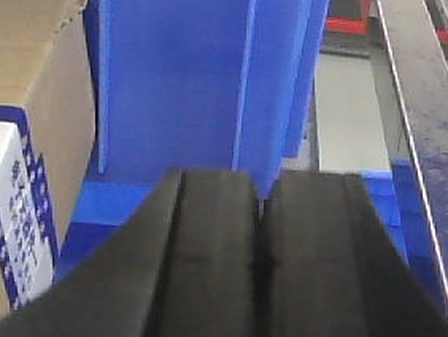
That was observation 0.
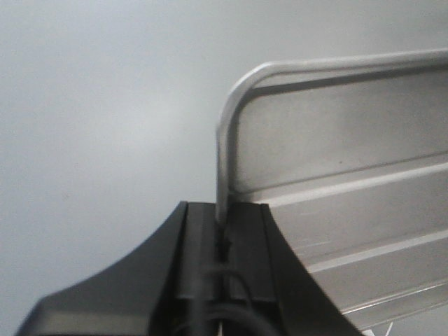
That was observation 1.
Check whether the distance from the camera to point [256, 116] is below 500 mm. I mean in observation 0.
yes

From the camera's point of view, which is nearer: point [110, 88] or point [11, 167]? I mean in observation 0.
point [11, 167]

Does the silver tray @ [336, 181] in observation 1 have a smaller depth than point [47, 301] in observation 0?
no

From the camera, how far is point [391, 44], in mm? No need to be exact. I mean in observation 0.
535 mm

